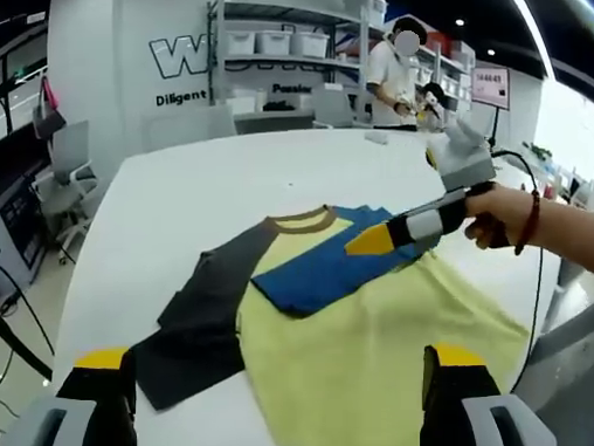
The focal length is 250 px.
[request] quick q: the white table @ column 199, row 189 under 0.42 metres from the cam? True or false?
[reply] false
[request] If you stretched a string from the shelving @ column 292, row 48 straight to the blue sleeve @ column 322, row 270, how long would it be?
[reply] About 2371 millimetres, straight-line.
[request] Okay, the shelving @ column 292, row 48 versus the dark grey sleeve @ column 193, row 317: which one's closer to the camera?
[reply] The dark grey sleeve, by the look of it.
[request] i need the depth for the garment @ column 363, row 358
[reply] It's roughly 227 millimetres from the lens.
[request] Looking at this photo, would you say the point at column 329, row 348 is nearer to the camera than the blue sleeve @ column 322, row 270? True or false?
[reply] true
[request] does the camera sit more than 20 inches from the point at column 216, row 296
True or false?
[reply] false
